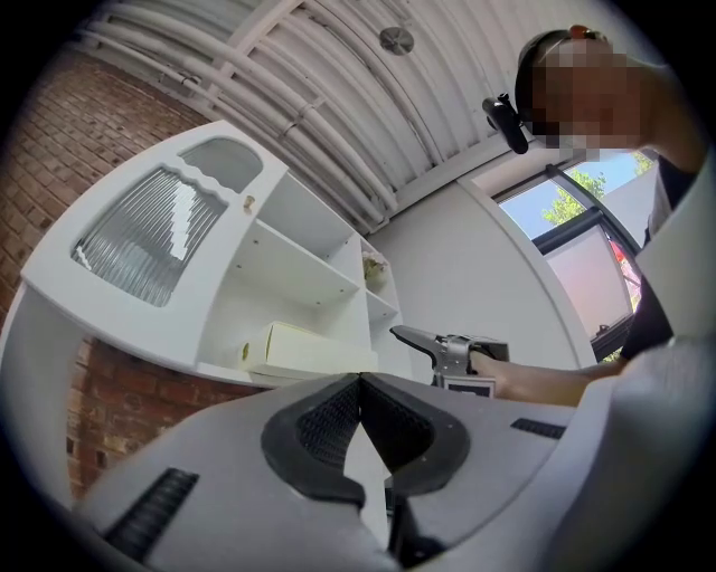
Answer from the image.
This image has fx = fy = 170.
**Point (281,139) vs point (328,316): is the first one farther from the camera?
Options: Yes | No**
Yes

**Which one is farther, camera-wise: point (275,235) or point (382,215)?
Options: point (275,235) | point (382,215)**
point (382,215)

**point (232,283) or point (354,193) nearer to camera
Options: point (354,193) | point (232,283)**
point (232,283)

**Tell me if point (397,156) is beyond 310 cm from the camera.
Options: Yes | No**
No

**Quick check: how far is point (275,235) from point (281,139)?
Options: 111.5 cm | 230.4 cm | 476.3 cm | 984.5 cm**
111.5 cm

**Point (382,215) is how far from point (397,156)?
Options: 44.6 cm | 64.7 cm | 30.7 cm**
64.7 cm

